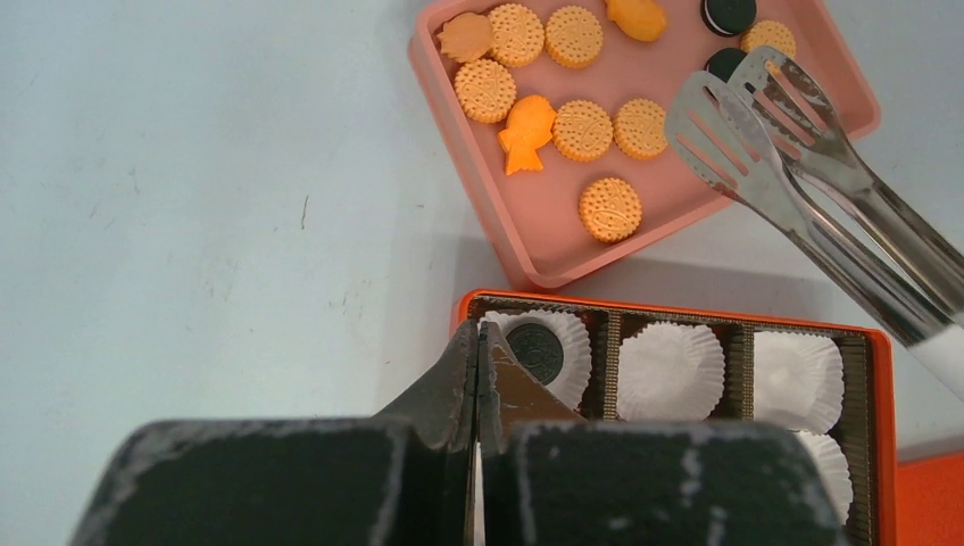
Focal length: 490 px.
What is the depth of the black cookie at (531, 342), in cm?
35.6
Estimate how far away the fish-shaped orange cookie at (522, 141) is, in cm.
37.2
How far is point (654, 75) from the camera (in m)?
0.403
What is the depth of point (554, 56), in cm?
38.3
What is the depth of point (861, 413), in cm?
36.3
